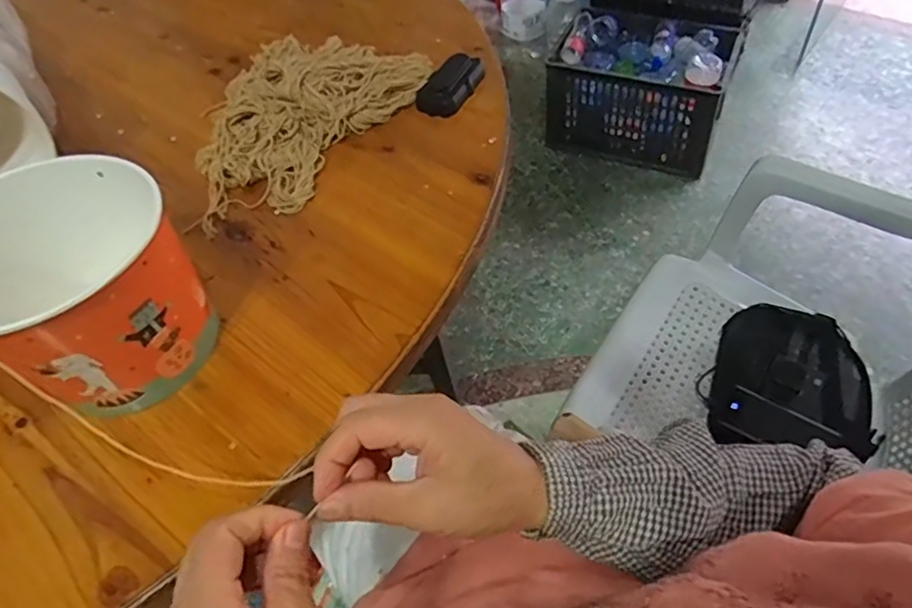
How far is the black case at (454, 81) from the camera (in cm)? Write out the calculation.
Opposite edges: (475, 56), (426, 114)
True span ≈ 9.1 cm
Span in pixels = √((475 − 426)² + (114 − 56)²) = 76 px
Focal length ≈ 590 px
Distance from the camera = focal length × true span / span in pixels = 590 × 9.1 / 76 = 70.6 cm
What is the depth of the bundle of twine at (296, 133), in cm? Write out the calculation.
Opposite edges: (209, 235), (401, 55)
True span ≈ 29.7 cm
Span in pixels = √((401 − 209)² + (235 − 55)²) = 263 px
Distance from the camera = focal length × true span / span in pixels = 590 × 29.7 / 263 = 66.6 cm
